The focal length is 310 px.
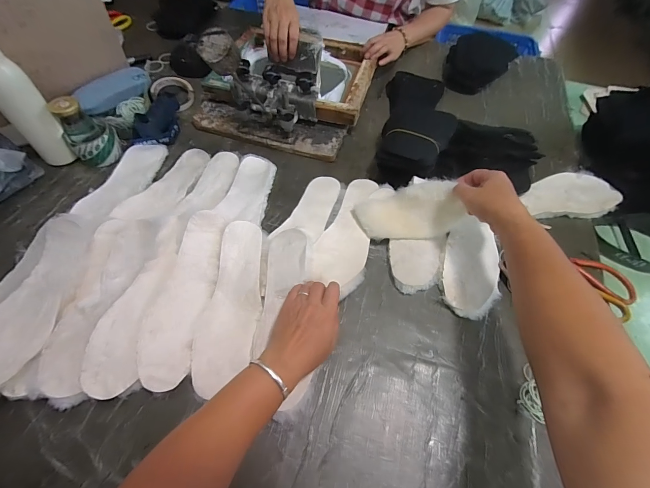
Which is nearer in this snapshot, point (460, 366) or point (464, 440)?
point (464, 440)

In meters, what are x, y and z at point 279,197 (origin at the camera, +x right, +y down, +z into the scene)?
(-0.091, -0.091, 0.607)

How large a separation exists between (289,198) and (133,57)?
61.0 centimetres

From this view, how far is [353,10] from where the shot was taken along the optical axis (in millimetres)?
907

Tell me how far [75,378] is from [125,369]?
6.1 cm

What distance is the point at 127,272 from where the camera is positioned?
0.467 metres

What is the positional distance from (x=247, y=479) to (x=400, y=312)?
0.974 ft

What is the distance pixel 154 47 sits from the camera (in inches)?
33.95

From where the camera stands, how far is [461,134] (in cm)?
59.9

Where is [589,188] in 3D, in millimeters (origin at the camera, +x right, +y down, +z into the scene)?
(506, -106, 588)

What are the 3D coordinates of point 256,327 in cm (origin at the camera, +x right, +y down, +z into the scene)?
(-10.1, 12.2, 45.1)

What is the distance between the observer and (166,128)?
2.157 feet

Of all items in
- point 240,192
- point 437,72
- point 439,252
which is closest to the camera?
point 439,252

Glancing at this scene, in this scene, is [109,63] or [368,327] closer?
[368,327]

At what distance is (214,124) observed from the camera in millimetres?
694

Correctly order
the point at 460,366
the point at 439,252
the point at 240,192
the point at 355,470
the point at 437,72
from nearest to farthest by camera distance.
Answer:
the point at 355,470, the point at 460,366, the point at 439,252, the point at 240,192, the point at 437,72

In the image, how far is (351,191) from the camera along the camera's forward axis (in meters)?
0.589

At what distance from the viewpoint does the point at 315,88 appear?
2.148ft

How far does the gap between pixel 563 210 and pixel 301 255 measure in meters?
0.483

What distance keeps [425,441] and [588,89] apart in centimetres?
102.0

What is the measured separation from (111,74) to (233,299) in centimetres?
56.2

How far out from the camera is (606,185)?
23.30 inches

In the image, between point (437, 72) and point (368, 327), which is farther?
point (437, 72)
